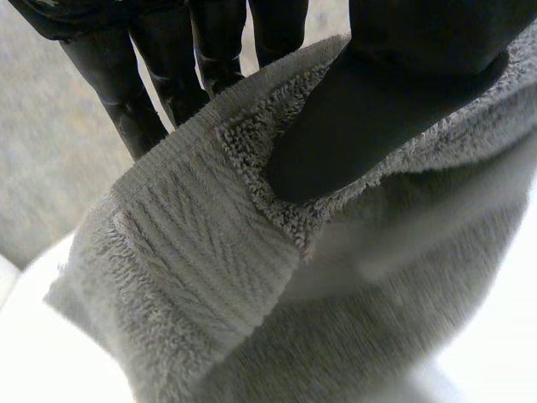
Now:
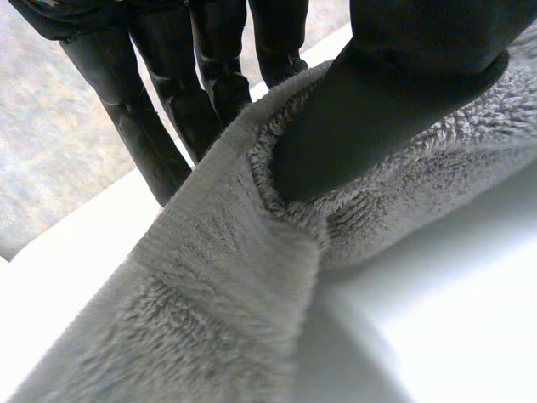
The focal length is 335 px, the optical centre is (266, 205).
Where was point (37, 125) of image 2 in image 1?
[55, 128]
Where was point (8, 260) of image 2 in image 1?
[21, 270]
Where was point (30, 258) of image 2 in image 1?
[43, 267]
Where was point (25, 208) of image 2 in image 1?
[40, 215]
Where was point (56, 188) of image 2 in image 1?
[72, 194]
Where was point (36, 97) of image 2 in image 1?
[55, 99]
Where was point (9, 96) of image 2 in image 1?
[28, 98]
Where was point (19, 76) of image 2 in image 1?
[39, 78]
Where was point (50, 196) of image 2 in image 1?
[66, 202]
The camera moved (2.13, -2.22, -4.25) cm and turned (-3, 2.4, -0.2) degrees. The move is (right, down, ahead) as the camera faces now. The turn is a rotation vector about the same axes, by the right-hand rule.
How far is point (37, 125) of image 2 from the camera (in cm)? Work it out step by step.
In image 1: (55, 128)
Lens distortion: small
Without the rotation = (55, 128) rotated by (3, -2.4, 0.2) degrees = (32, 106)
Parallax in y = 106 - 125 = -19 px
Pixels from centre = 106 - 205 = -99 px
Depth = (focal length * move down - pixels from centre * move ahead) / parallax = (335 * (-2.22) - (-99) * (-4.25)) / (-19) = (-743.7 - 420.75) / (-19) = -1164.45 / (-19) = 61.3 cm
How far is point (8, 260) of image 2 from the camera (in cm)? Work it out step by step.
In image 1: (21, 270)
Lens distortion: small
Without the rotation = (21, 270) rotated by (3, -2.4, 0.2) degrees = (1, 253)
Parallax in x = 1 - 8 = -7 px, too small to triangulate
Estimated depth ≈ 65.1 cm
